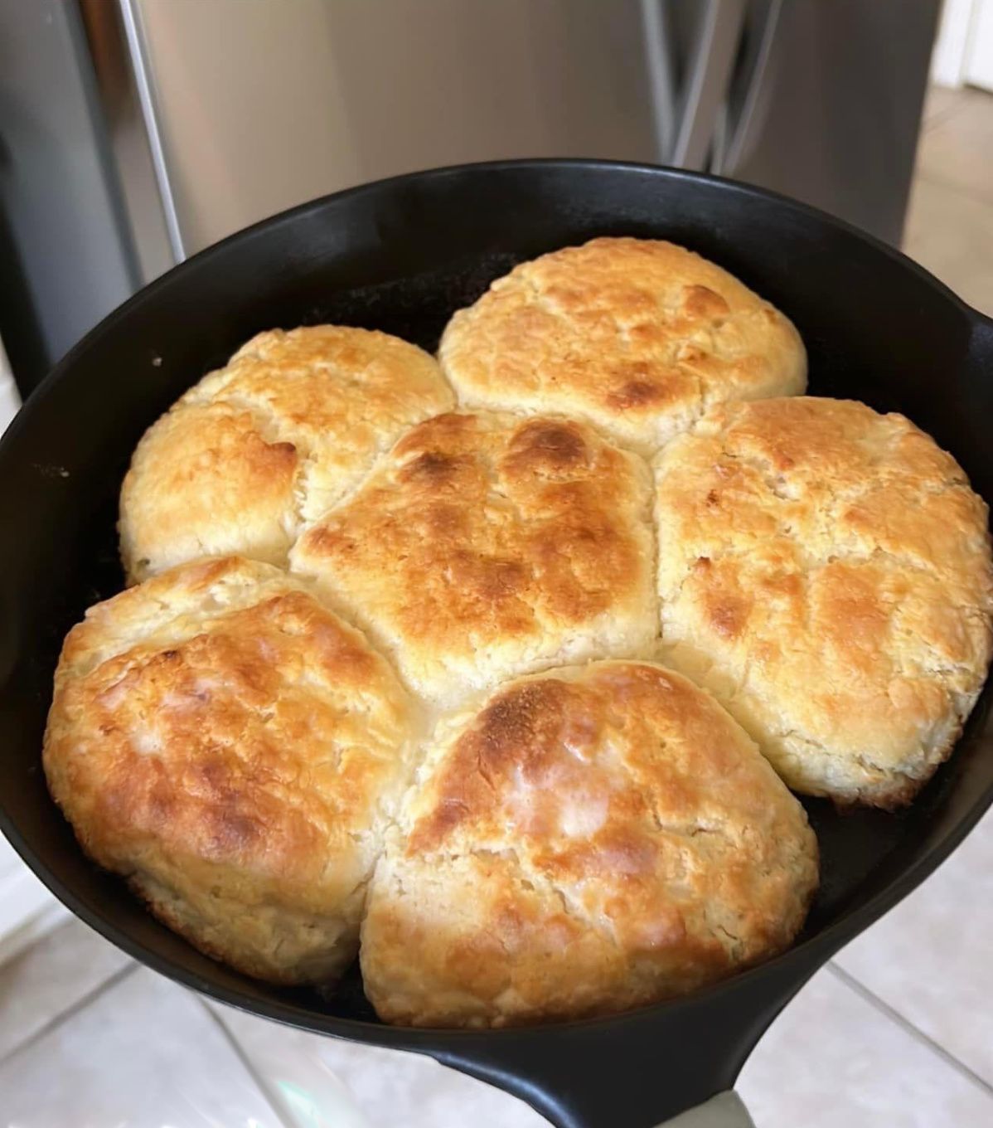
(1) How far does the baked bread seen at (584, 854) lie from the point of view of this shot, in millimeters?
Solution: 368 mm
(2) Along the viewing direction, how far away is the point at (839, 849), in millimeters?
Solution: 405 mm
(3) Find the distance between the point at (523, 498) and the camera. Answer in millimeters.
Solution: 431 mm
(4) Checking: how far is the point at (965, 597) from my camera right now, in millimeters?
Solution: 413 mm
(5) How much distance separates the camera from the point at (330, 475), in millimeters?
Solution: 448 mm
